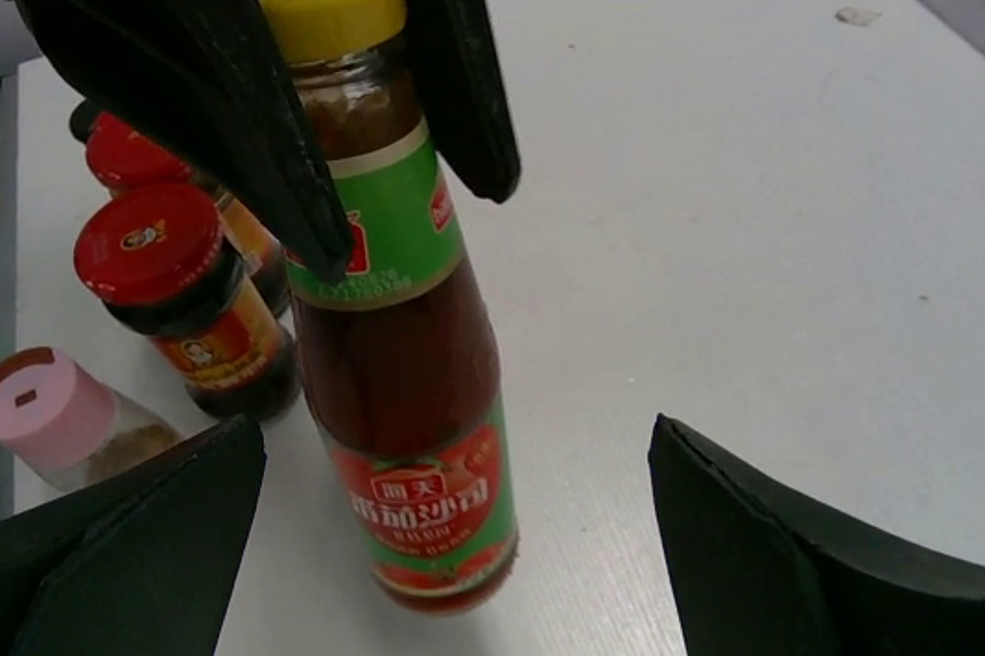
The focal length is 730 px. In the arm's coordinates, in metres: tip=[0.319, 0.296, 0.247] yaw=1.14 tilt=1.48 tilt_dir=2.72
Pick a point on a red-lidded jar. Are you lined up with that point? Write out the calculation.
Red-lidded jar: at (155, 255)
Where the gripper would land, going straight down: (486, 569)
Error right in the image ≈ -0.146 m
Error up in the image ≈ 0.140 m
Image right, in the arm's axes = (cos(yaw), sin(yaw)) = (cos(1.14), sin(1.14)) = (0.418, 0.909)
Image up, in the arm's axes = (-sin(yaw), cos(yaw)) = (-0.909, 0.418)
Move = error right × image right + error up × image up = -0.146 × (0.418, 0.909) + 0.140 × (-0.909, 0.418) = (-0.188, -0.074) m
Target = tip + move = (0.319, 0.296) + (-0.188, -0.074) = (0.131, 0.222) m
Distance to move = √((-0.188)² + (-0.074)²) = 0.202 m
Lined up (within 0.02 m)? 0.202 ≥ 0.02, so no
